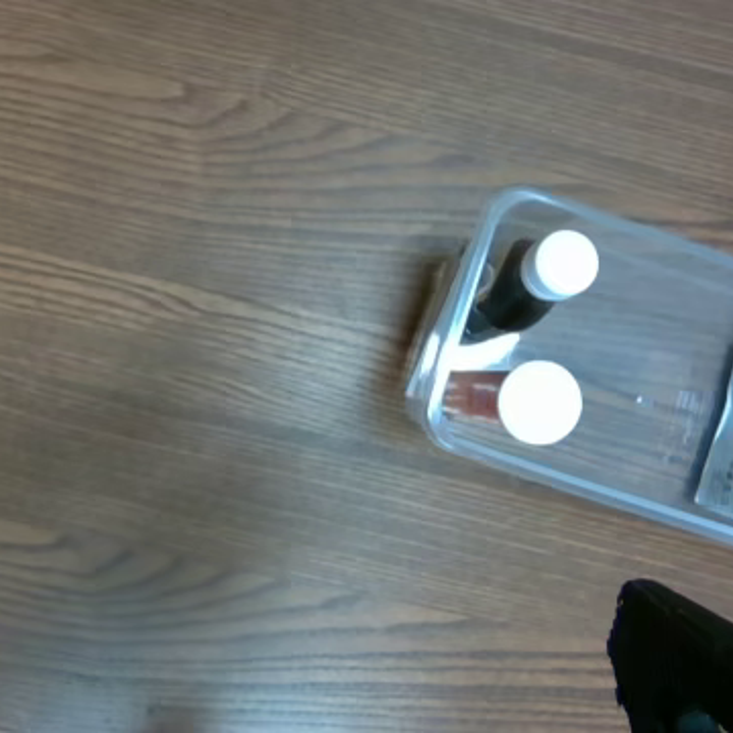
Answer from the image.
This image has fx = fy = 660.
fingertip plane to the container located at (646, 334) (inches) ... 12.5
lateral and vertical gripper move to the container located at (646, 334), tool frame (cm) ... right: 22.5 and down: 9.4
